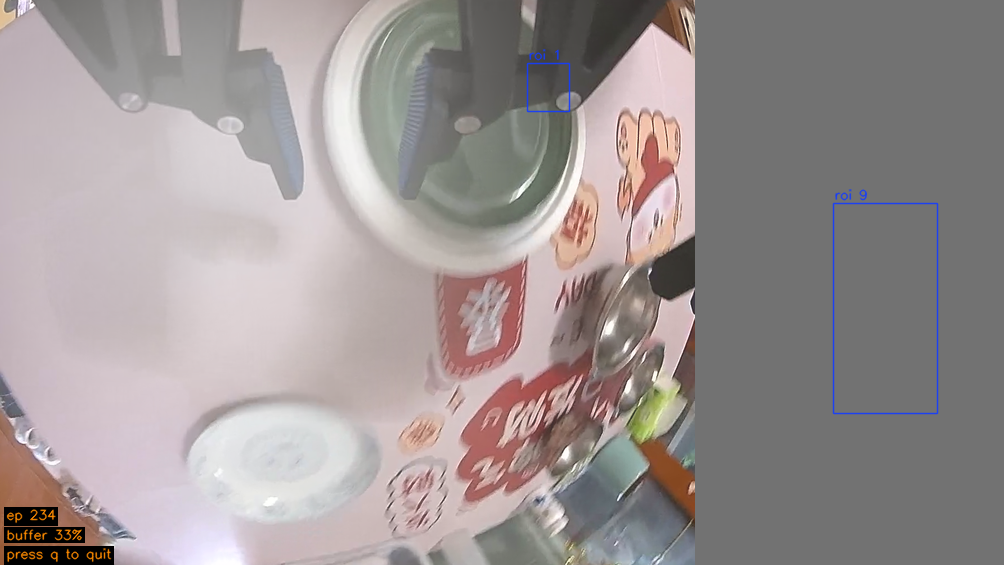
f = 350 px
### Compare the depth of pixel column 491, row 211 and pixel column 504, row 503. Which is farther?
Probably pixel column 504, row 503.

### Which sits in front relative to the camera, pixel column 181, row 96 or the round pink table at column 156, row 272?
Pixel column 181, row 96 is closer.

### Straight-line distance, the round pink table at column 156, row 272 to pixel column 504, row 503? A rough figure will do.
Straight line: 0.64 m.

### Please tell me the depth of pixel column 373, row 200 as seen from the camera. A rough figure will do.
About 0.21 m.

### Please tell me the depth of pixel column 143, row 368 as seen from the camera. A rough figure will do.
0.23 m.

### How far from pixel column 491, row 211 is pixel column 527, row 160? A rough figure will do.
About 0.06 m apart.

